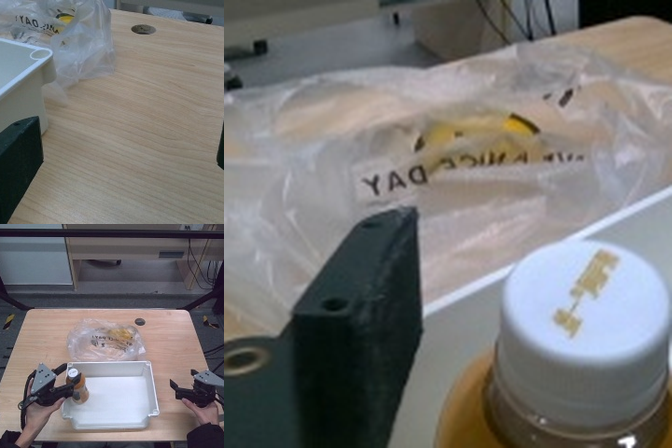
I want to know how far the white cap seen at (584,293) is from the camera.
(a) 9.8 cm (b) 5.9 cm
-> (a)
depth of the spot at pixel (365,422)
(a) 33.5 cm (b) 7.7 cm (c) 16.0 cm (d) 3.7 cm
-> (b)
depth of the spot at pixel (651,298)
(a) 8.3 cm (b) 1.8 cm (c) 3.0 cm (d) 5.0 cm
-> (a)
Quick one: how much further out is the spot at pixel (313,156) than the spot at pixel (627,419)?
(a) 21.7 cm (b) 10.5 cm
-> (a)
